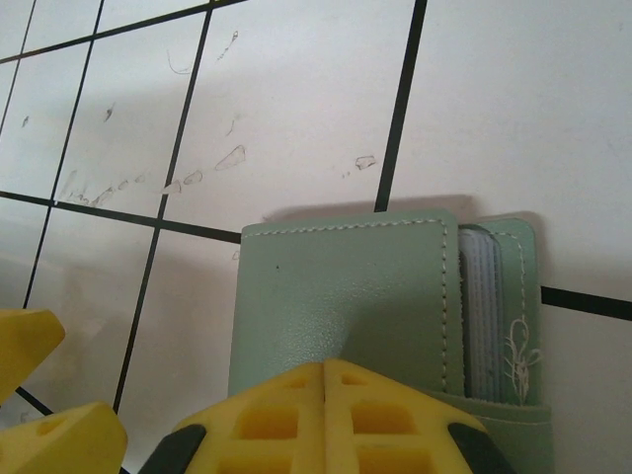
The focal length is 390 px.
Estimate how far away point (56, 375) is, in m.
0.189
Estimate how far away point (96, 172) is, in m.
0.200
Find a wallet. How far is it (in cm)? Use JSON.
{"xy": [369, 290], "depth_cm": 9.7}
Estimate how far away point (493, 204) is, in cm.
9.9
